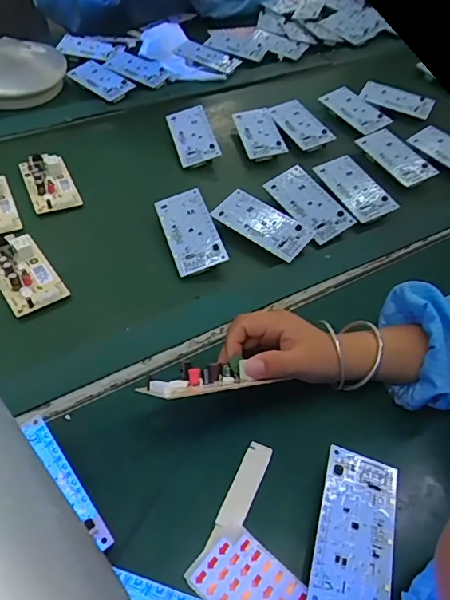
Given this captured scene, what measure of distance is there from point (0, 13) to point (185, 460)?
142.7 cm

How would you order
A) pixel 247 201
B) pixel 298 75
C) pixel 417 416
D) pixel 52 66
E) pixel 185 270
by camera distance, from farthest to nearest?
1. pixel 298 75
2. pixel 52 66
3. pixel 247 201
4. pixel 185 270
5. pixel 417 416

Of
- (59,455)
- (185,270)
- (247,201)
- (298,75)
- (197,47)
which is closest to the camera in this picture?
(59,455)

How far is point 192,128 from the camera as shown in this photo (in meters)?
0.67

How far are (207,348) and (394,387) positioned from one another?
174 mm

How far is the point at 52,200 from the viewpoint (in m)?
0.57

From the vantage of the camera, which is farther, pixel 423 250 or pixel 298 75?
pixel 298 75

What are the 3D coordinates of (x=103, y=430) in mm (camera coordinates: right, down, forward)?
(-100, 108, 394)

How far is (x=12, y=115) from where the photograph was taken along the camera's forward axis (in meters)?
0.69

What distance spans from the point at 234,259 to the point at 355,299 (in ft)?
0.46

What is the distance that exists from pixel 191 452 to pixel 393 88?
0.72m

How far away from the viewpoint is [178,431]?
39.2 cm

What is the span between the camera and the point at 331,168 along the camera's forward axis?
641mm

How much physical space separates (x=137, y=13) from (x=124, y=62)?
0.27 metres

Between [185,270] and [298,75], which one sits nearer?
[185,270]

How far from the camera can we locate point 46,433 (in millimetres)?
364

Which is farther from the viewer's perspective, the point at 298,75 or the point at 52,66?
the point at 298,75

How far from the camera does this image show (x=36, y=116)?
700 mm

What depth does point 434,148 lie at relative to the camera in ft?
2.34

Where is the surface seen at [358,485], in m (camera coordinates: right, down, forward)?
(0.101, 0.141, 0.362)

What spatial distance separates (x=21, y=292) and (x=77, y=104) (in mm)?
368

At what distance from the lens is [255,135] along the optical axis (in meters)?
0.68

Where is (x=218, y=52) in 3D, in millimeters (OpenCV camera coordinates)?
(-12, -440, 848)
